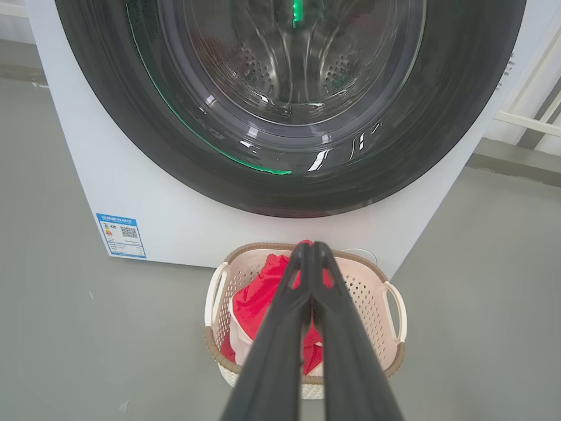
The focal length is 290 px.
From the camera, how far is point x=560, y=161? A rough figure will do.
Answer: 135 centimetres
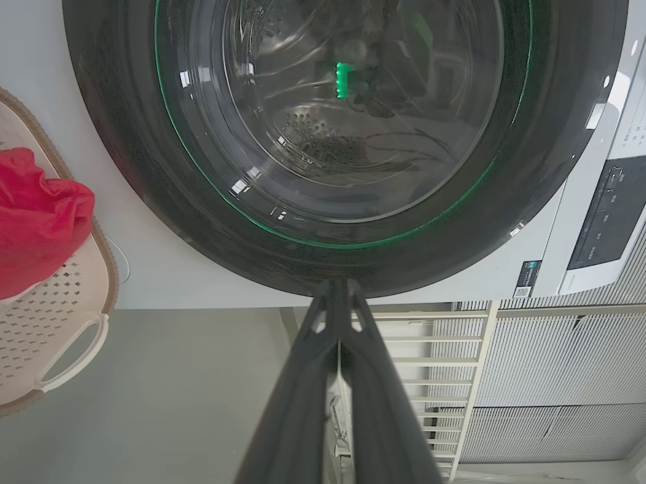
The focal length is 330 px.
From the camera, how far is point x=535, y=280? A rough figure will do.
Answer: 47 centimetres
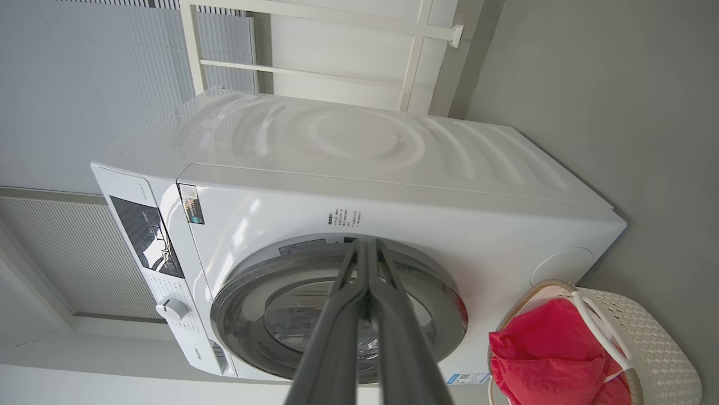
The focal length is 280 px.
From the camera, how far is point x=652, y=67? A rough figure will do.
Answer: 44 centimetres
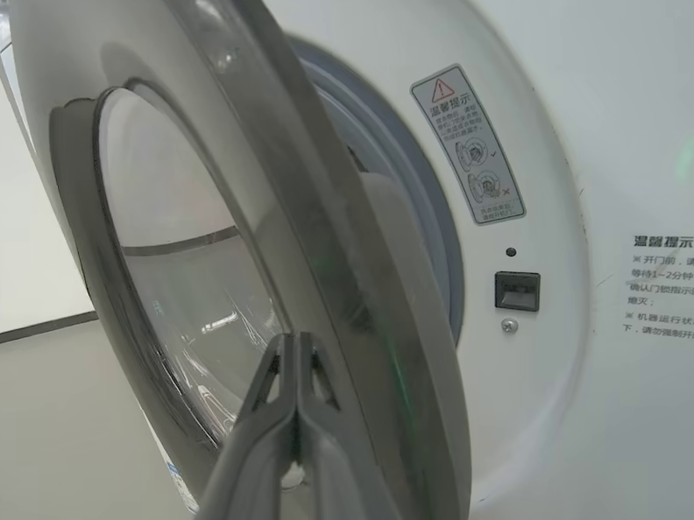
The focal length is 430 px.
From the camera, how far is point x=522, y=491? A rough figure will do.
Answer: 31 centimetres
